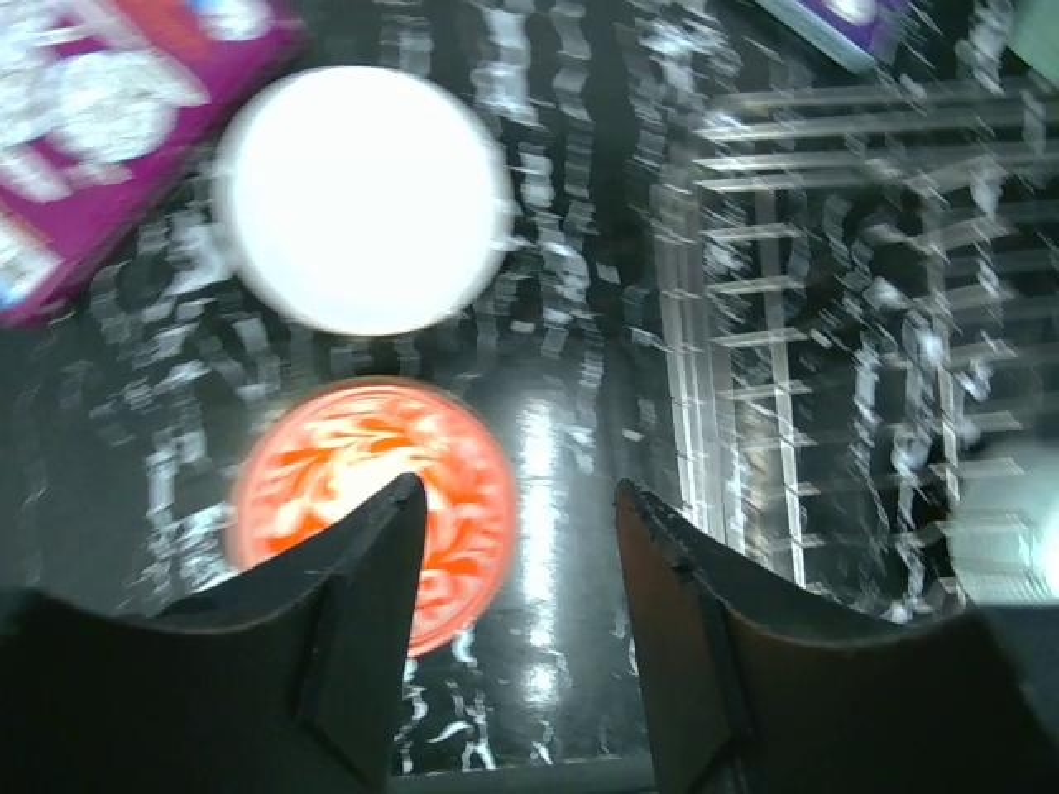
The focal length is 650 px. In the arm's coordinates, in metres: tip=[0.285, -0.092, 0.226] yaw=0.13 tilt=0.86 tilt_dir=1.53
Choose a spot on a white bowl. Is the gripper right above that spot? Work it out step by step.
White bowl: at (366, 199)
Going straight down, the gripper lands at: (467, 439)
Offset right in the picture ~ -0.044 m
Offset up in the picture ~ 0.105 m
Picture right, in the arm's axes = (cos(yaw), sin(yaw)) = (cos(0.13), sin(0.13)) = (0.992, 0.130)
Picture up, in the arm's axes = (-sin(yaw), cos(yaw)) = (-0.130, 0.992)
Move = offset right * picture right + offset up * picture up = -0.044 * (0.992, 0.130) + 0.105 * (-0.130, 0.992) = (-0.057, 0.098) m
New position = tip + move = (0.285, -0.092) + (-0.057, 0.098) = (0.228, 0.006) m
Length of the move = sqrt((-0.057)**2 + 0.098**2) = 0.113 m
Lined up (within 0.02 m)? 0.113 >= 0.02, so no
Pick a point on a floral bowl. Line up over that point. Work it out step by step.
Floral bowl: at (333, 498)
Going straight down, the gripper lands at: (467, 439)
Offset right in the picture ~ -0.059 m
Offset up in the picture ~ -0.030 m
Picture right, in the arm's axes = (cos(yaw), sin(yaw)) = (cos(0.13), sin(0.13)) = (0.992, 0.130)
Picture up, in the arm's axes = (-sin(yaw), cos(yaw)) = (-0.130, 0.992)
Move = offset right * picture right + offset up * picture up = -0.059 * (0.992, 0.130) + (-0.030) * (-0.130, 0.992) = (-0.055, -0.037) m
New position = tip + move = (0.285, -0.092) + (-0.055, -0.037) = (0.230, -0.129) m
Length of the move = sqrt((-0.055)**2 + (-0.037)**2) = 0.066 m
Lined up before the move (within 0.02 m)? 0.066 >= 0.02, so no
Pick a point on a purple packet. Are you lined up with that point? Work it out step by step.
Purple packet: at (100, 134)
Going straight down, the gripper lands at: (467, 439)
Offset right in the picture ~ -0.169 m
Offset up in the picture ~ 0.141 m
Picture right, in the arm's axes = (cos(yaw), sin(yaw)) = (cos(0.13), sin(0.13)) = (0.992, 0.130)
Picture up, in the arm's axes = (-sin(yaw), cos(yaw)) = (-0.130, 0.992)
Move = offset right * picture right + offset up * picture up = -0.169 * (0.992, 0.130) + 0.141 * (-0.130, 0.992) = (-0.186, 0.118) m
New position = tip + move = (0.285, -0.092) + (-0.186, 0.118) = (0.099, 0.026) m
Length of the move = sqrt((-0.186)**2 + 0.118**2) = 0.220 m
Lined up (within 0.02 m)? 0.220 >= 0.02, so no
